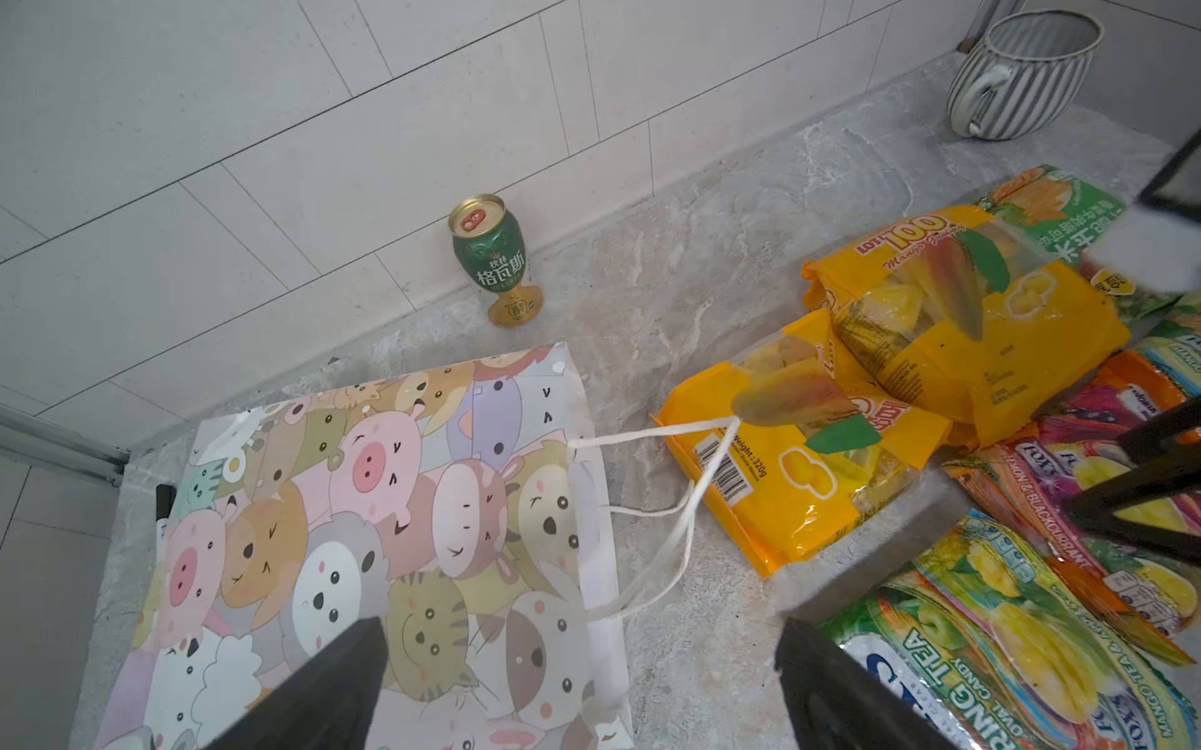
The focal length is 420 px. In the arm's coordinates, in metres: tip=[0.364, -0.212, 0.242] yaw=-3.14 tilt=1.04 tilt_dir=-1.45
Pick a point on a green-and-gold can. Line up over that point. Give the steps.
Green-and-gold can: pixel (485, 232)
Spot straight below the gripper: (643, 666)
Gap right in the picture: about -0.102 m
Gap up in the picture: about 0.297 m
Picture right, in the arm's axes = (cos(yaw), sin(yaw)) = (cos(-3.14), sin(-3.14)) = (-1.000, -0.002)
Picture up, in the arm's axes = (-sin(yaw), cos(yaw)) = (0.002, -1.000)
Move = gap right * picture right + gap up * picture up = -0.102 * (-1.000, -0.002) + 0.297 * (0.002, -1.000) = (0.103, -0.297) m
Target = tip + move = (0.364, -0.212) + (0.103, -0.297) = (0.467, -0.509) m
Length of the move = sqrt(0.103^2 + (-0.297)^2) = 0.314 m
Lined up before the move (within 0.02 m)? 0.314 >= 0.02, so no
